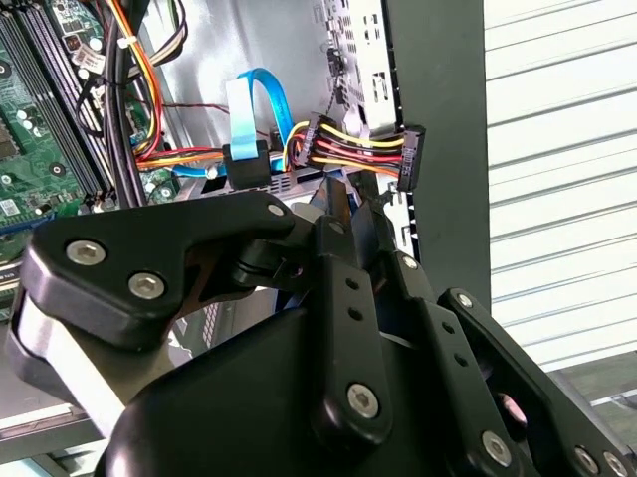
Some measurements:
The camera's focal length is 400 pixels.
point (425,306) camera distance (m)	0.101
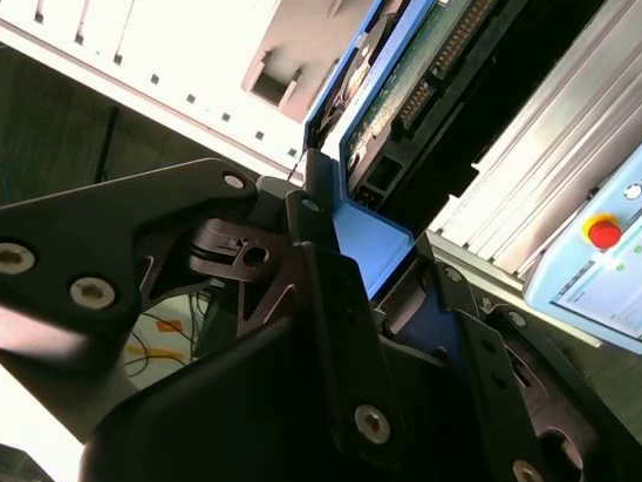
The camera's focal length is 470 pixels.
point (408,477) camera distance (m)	0.070
